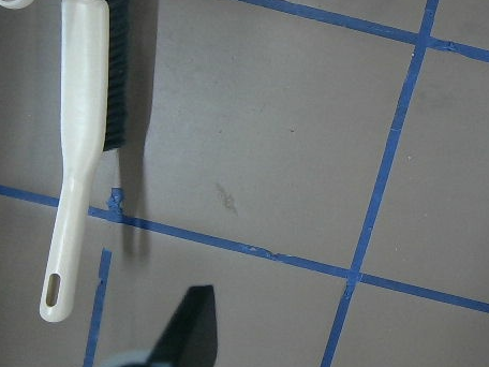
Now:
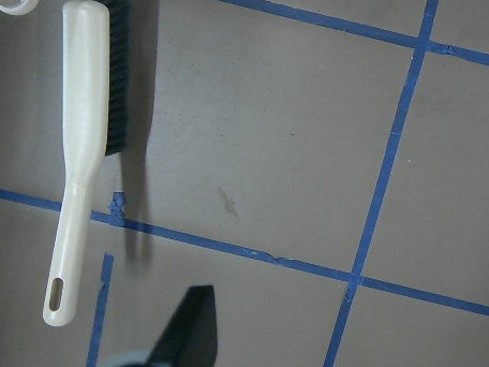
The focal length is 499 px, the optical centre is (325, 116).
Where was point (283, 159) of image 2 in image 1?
[282, 155]
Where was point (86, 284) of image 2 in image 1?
[83, 280]
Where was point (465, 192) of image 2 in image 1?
[465, 189]
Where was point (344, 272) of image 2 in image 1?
[343, 268]
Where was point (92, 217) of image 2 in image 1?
[90, 212]
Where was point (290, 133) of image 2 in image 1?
[289, 129]
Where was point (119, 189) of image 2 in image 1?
[117, 185]
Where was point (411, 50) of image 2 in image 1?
[411, 47]
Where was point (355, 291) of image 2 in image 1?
[354, 288]
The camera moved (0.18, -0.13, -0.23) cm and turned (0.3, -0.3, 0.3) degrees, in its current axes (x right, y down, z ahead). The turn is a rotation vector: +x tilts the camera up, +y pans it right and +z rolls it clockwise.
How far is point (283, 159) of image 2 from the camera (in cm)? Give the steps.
Match in image 1: (282, 155)
Lens distortion: small
Corrected for the turn = (282, 155) rotated by (-0.3, 0.3, -0.3) degrees = (285, 158)
Disparity in x = 285 − 283 = 2 px, too small to triangulate
Estimated depth ≈ 47.8 cm
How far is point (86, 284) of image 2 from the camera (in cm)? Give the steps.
Match in image 1: (83, 280)
Lens distortion: small
Corrected for the turn = (83, 280) rotated by (-0.3, 0.3, -0.3) degrees = (87, 284)
Disparity in x = 87 − 86 = 1 px, too small to triangulate
Estimated depth ≈ 51.4 cm
